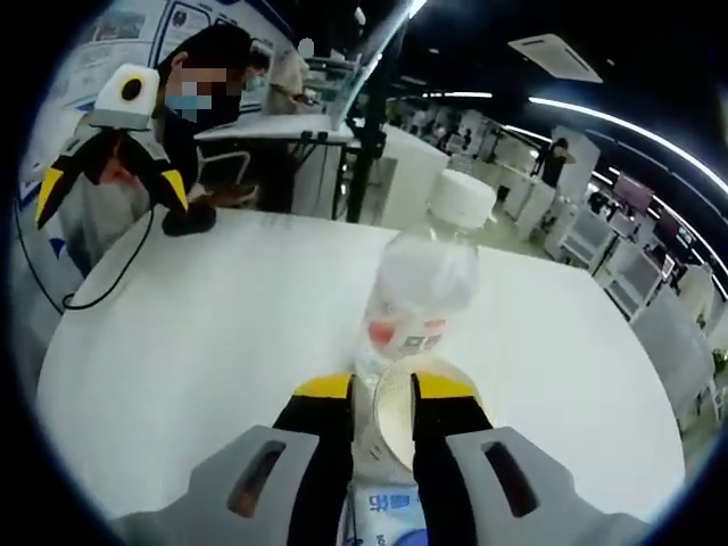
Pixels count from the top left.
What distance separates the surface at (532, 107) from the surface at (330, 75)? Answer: Approximately 418.7 cm
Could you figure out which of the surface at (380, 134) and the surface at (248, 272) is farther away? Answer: The surface at (380, 134)
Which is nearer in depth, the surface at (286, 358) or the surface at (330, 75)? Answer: The surface at (286, 358)
